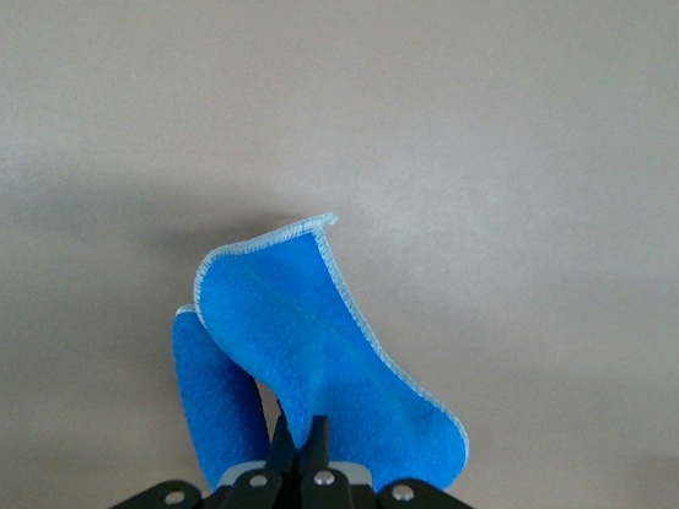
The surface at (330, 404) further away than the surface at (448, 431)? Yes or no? no
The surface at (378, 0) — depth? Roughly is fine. 29 centimetres
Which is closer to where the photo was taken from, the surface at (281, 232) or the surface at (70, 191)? the surface at (281, 232)
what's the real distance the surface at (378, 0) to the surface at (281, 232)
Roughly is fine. 17 centimetres
